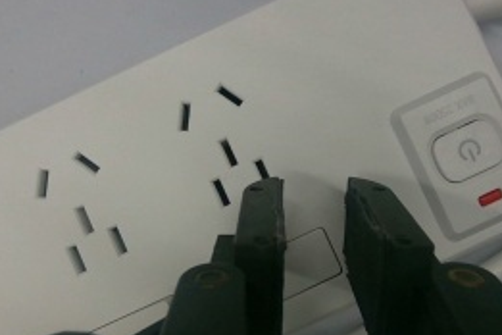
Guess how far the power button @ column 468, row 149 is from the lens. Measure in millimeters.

109 millimeters

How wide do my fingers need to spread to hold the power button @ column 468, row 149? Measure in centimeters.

1.3 centimeters

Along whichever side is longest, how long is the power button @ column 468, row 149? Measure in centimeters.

1.8 centimeters

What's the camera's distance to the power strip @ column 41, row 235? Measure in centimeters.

11.6 centimeters

